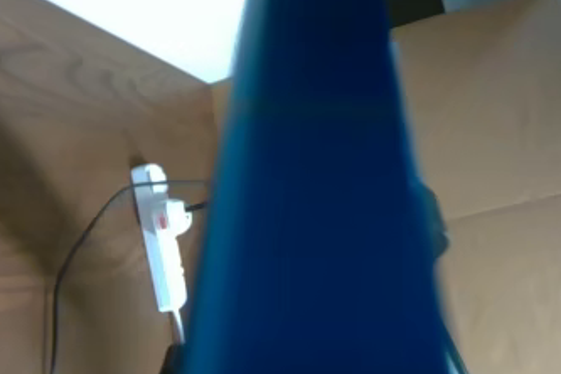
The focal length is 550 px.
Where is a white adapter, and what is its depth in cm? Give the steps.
Location: (165, 216)
Edge pixels: (154, 164), (183, 304)
Size in the image = √((183 − 154)² + (304 − 164)²) = 143 px
True size ≈ 20.4 cm
Distance from the camera = focal length × true size ÷ size in the image = 550 × 20.4 ÷ 143 = 78.5 cm
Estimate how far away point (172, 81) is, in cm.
103.1
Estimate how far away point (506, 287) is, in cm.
105.0
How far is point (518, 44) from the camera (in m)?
1.080
